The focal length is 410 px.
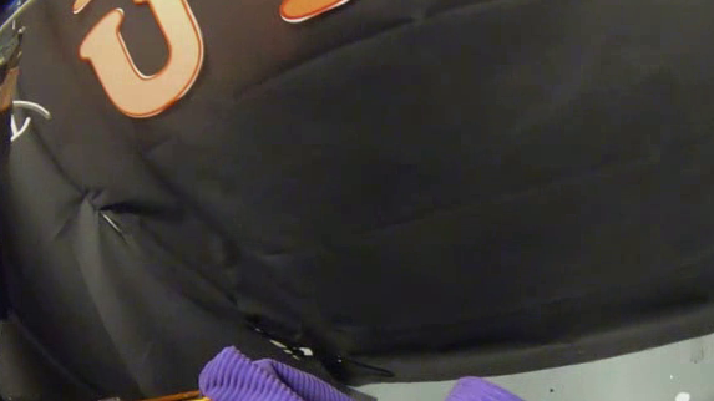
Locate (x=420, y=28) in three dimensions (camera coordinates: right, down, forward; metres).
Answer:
(0.073, -0.306, 0.571)

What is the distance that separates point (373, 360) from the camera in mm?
1159

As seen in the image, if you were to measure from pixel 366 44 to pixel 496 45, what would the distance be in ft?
0.659

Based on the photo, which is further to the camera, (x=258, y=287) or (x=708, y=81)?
(x=258, y=287)

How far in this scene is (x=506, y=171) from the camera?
68.4 centimetres

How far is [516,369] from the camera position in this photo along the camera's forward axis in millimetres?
985

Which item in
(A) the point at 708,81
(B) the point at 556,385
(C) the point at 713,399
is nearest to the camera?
(A) the point at 708,81

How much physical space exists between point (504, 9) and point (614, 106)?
0.266m

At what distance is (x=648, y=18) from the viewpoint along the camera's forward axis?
0.454 meters

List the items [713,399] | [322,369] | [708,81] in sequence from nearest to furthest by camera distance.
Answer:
[708,81]
[713,399]
[322,369]

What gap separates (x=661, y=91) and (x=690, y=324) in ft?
2.563

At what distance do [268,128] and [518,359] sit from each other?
95.6cm

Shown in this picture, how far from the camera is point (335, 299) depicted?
39.08 inches

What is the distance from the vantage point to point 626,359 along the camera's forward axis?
0.830 metres

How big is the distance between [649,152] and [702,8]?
335 millimetres

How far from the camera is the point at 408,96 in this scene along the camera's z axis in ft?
2.107

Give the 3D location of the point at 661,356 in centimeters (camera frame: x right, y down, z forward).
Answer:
(80.2, 47.6, 76.8)

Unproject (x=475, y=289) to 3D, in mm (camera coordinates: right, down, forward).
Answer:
(273, 237, 881)

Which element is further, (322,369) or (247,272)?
(322,369)

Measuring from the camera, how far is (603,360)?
871 millimetres

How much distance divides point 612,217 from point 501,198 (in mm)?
240

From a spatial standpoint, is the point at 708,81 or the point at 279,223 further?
the point at 279,223

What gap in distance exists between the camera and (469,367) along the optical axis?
3.489 ft
